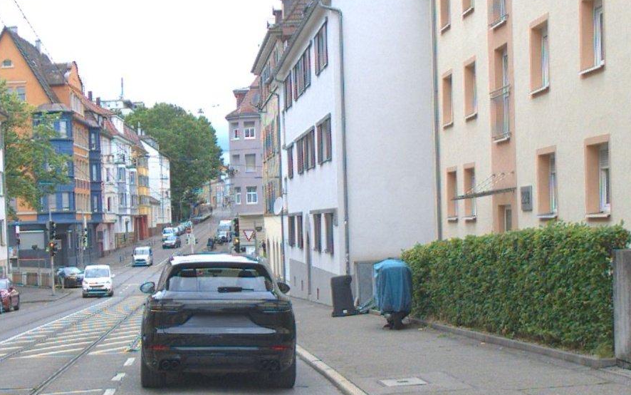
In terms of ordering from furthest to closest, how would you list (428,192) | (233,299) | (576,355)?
(428,192) > (576,355) > (233,299)

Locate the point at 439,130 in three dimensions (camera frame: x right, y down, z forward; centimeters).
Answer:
(369, -191, 3504)

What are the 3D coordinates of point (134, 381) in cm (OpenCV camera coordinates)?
(-242, 233, 1517)

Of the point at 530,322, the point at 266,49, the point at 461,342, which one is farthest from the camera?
the point at 266,49

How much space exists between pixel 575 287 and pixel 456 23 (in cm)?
1869

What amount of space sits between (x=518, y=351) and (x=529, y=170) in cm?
988

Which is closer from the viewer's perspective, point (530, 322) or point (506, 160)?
point (530, 322)

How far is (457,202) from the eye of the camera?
1338 inches

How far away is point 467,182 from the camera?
32025 millimetres

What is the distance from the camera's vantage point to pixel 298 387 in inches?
562

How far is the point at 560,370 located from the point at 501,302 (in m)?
4.86

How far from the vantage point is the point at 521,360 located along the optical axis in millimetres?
15267

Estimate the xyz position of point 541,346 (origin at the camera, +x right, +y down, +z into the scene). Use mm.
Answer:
(3138, 1973, 16160)

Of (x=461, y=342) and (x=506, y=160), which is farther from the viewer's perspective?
(x=506, y=160)

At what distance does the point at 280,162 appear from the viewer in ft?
188

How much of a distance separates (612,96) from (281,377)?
384 inches

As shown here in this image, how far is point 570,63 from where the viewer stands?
2330 centimetres

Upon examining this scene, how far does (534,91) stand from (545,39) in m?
1.09

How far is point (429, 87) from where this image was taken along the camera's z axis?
35891mm

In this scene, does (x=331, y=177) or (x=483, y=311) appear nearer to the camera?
(x=483, y=311)

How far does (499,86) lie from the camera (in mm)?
28665

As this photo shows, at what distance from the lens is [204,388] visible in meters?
14.2

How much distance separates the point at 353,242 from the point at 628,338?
2208cm
